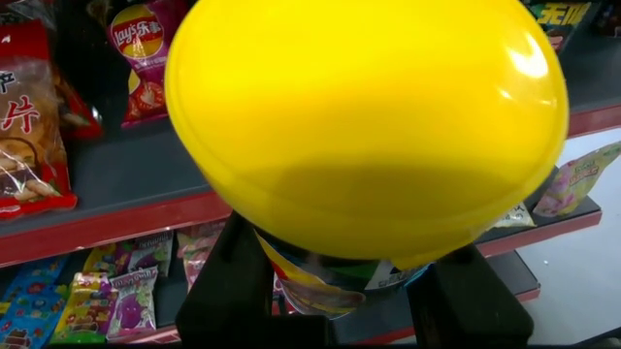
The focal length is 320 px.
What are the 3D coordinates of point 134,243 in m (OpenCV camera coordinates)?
(-0.462, 0.164, 0.828)

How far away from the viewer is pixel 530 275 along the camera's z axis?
112.3cm

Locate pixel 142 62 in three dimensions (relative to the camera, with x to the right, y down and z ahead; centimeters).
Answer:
(-24.5, -17.5, 45.7)

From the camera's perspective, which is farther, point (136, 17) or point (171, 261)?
point (171, 261)

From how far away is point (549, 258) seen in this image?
1.263 meters

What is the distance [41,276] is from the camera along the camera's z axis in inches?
30.57

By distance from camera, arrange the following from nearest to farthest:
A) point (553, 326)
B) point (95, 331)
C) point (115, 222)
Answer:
point (115, 222)
point (95, 331)
point (553, 326)

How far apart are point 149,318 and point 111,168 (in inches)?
16.04

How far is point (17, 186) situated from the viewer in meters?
0.386

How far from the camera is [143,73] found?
46.5cm

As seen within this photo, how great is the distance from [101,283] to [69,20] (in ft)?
1.865

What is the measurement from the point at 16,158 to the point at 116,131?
0.139 meters

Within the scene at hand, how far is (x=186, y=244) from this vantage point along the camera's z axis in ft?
2.617

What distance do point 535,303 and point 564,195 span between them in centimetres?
62.2

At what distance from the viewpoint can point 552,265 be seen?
124.8 centimetres

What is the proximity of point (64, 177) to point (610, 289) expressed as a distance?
172.7cm

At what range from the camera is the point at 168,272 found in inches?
29.95

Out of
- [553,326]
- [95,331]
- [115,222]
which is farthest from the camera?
[553,326]

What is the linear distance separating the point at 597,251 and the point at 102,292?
5.759 feet

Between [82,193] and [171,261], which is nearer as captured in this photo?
[82,193]

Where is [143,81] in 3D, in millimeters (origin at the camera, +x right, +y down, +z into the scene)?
(-252, -151, 473)

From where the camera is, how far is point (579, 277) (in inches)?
48.16

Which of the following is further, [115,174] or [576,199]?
[576,199]
